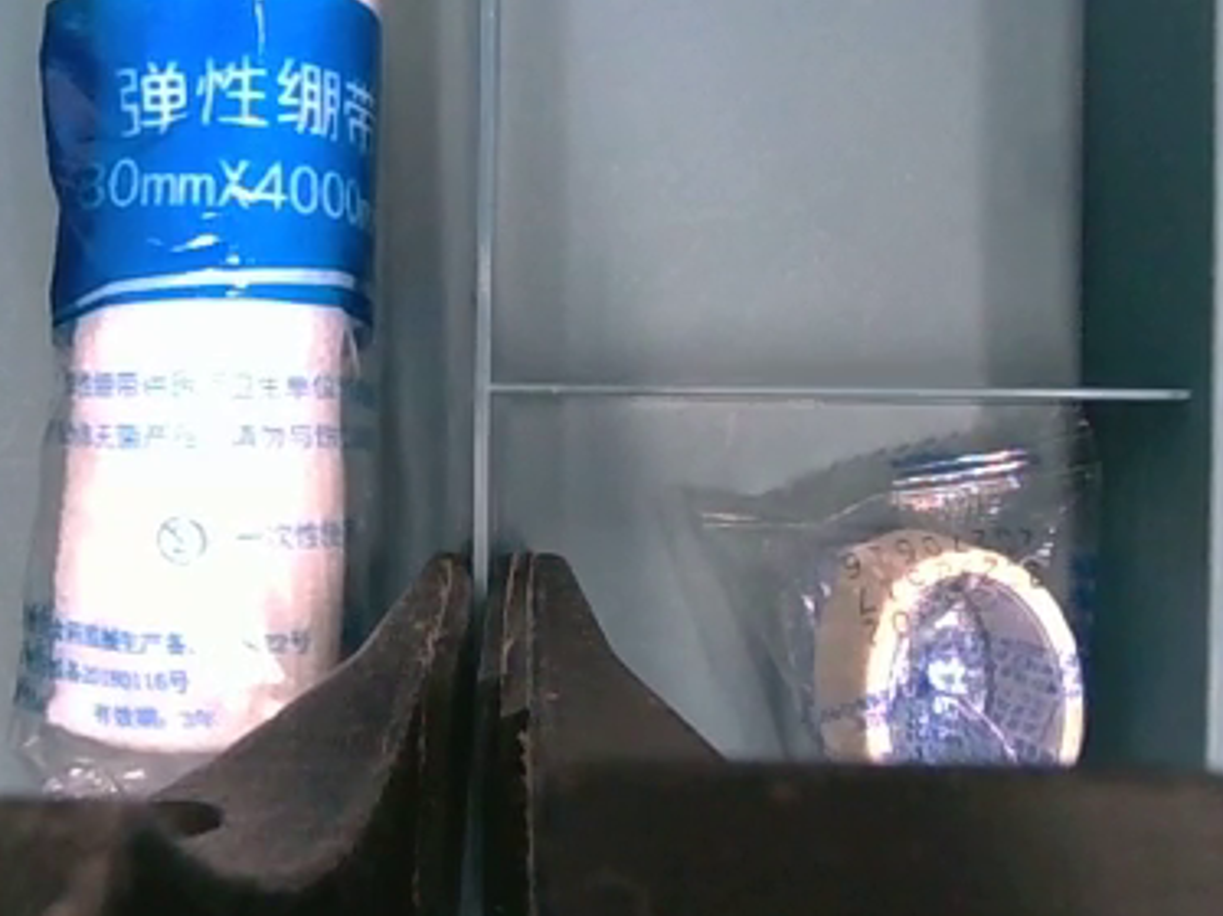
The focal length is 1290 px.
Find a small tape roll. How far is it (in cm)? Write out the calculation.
Location: (949, 662)
Edge pixels: (815, 644), (1074, 649)
Apparent span = √((1074 - 815)² + (649 - 644)²) = 259 px
Actual span ≈ 2.7 cm
Distance from the camera = focal length · actual span / apparent span = 1290 · 2.7 / 259 = 13.4 cm
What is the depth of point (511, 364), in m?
0.149
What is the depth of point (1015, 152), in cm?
15.3
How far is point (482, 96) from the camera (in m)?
0.145
